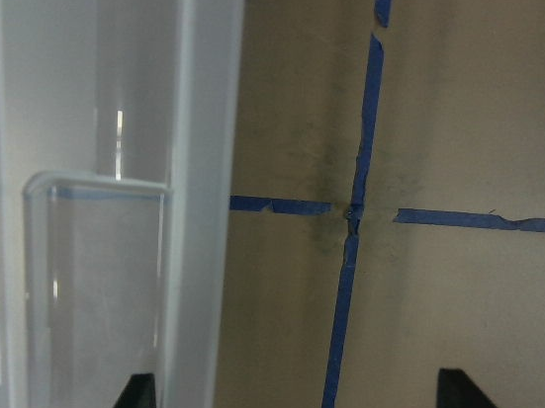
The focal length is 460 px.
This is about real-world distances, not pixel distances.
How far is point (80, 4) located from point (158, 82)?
2.52 inches

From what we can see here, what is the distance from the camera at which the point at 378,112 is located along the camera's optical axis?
300 mm

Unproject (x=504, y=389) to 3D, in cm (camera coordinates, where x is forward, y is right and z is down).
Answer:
(34.9, 17.8, 14.3)

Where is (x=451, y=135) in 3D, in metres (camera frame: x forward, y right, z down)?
(0.305, 0.118, -0.045)

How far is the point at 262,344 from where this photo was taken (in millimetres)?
331

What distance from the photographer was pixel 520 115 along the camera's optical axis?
305 mm

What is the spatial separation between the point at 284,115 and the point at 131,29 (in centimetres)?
10.8

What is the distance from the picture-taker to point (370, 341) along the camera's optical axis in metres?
0.335

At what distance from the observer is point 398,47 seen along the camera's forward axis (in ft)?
0.957

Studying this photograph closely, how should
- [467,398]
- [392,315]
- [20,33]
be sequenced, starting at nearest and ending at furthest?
[467,398] < [20,33] < [392,315]

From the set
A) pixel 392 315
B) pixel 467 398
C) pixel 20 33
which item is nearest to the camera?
pixel 467 398

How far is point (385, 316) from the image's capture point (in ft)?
1.086

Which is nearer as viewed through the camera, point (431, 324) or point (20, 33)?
point (20, 33)

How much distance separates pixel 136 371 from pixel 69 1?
25.1cm

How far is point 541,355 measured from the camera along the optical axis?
1.130 ft

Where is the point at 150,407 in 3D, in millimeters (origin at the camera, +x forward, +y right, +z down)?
(136, -37, 62)

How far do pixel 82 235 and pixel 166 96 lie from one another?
0.108 metres

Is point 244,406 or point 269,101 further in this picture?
point 244,406

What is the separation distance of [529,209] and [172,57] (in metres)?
0.261

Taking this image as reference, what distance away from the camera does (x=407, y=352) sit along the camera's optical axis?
1.110 ft

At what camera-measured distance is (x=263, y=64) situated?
29.0 centimetres

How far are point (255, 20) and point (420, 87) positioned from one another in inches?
4.47
